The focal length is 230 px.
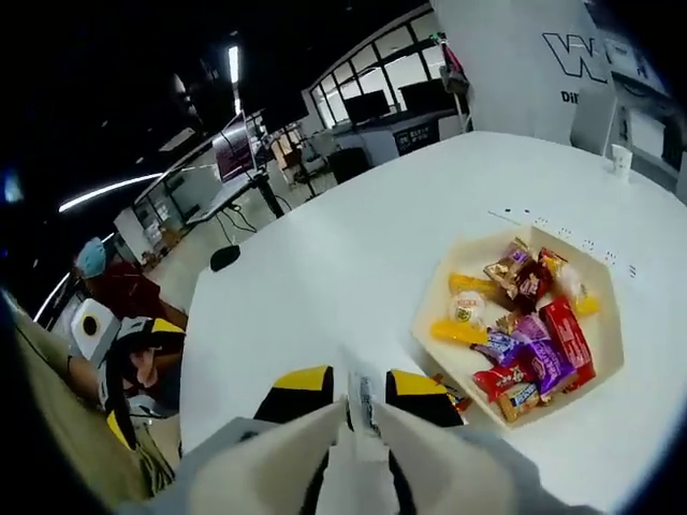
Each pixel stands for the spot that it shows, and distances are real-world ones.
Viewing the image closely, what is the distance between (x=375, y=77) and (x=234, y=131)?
4.210 metres

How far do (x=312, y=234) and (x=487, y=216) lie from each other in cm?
32.3

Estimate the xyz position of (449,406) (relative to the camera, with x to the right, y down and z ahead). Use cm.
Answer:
(3.6, 5.2, 7.0)

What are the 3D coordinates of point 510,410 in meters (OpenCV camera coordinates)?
(0.106, 0.097, 0.106)

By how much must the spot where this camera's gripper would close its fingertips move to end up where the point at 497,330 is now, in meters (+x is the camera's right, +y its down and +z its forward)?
(0.106, -0.004, 0.029)

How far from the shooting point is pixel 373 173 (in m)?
0.633

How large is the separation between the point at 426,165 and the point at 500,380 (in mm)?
557

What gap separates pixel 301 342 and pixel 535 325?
9.38 inches

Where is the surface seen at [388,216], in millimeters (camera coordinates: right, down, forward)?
(58, -95, 397)

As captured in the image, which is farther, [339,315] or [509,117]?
[509,117]

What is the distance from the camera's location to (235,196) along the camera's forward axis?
2.045 feet

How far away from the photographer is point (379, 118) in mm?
2338

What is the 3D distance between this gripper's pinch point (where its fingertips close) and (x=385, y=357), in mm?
78

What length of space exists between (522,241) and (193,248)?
16.709 ft

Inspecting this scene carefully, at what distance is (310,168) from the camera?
3.981 meters

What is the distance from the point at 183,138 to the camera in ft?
11.112

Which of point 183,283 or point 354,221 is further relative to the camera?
point 183,283

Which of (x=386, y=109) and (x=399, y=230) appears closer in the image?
(x=399, y=230)

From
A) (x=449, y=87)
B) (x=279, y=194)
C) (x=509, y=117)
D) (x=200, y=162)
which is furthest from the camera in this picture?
(x=200, y=162)

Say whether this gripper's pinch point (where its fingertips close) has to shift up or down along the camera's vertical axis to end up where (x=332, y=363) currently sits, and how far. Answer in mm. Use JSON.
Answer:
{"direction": "down", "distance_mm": 39}

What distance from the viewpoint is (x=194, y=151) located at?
400.6cm

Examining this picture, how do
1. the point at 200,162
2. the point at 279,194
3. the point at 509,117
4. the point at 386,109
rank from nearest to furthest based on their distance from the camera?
the point at 509,117 < the point at 386,109 < the point at 279,194 < the point at 200,162

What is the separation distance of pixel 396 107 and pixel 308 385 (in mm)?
4444

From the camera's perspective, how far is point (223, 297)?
0.385 meters

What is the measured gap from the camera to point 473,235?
28.0 centimetres

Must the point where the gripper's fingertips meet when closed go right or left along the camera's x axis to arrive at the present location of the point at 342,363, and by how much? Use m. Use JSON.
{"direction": "left", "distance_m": 0.024}

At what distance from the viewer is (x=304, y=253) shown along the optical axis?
0.397m
